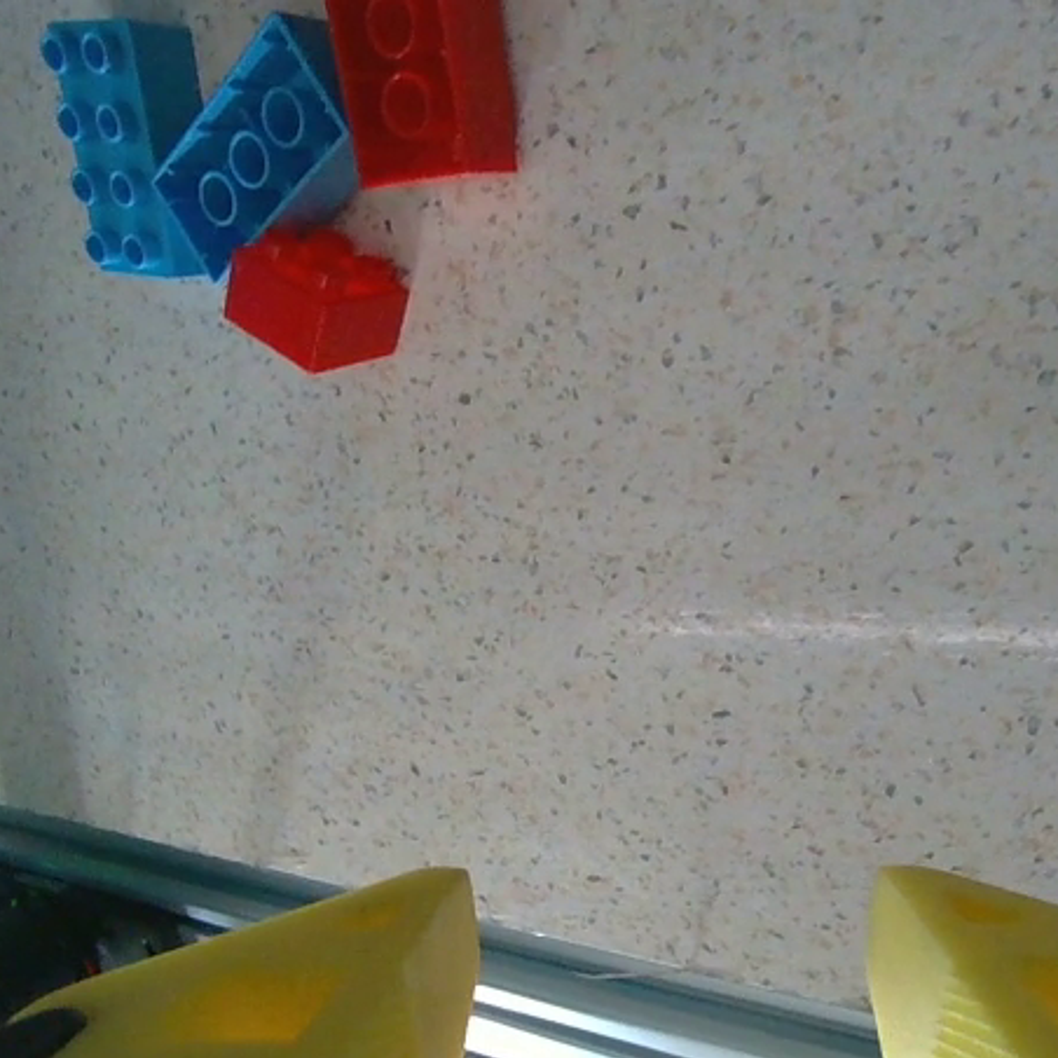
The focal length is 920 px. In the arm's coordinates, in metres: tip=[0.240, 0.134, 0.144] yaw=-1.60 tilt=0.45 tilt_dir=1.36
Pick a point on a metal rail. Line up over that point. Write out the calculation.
Metal rail: pixel (654, 1042)
Spot straight below the gripper: (924, 519)
Offset right in the image: about -0.073 m
Offset up in the image: about -0.203 m
Image right, in the arm's axes = (cos(yaw), sin(yaw)) = (cos(-1.60), sin(-1.60)) = (-0.029, -1.000)
Image up, in the arm's axes = (-sin(yaw), cos(yaw)) = (1.000, -0.029)
Move = offset right * image right + offset up * image up = -0.073 * (-0.029, -1.000) + (-0.203) * (1.000, -0.029) = (-0.201, 0.079) m
Goal = tip + move = (0.240, 0.134) + (-0.201, 0.079) = (0.039, 0.213) m
Length of the move = sqrt((-0.201)^2 + 0.079^2) = 0.216 m
Lined up before moving (within 0.02 m)? 0.216 >= 0.02, so no
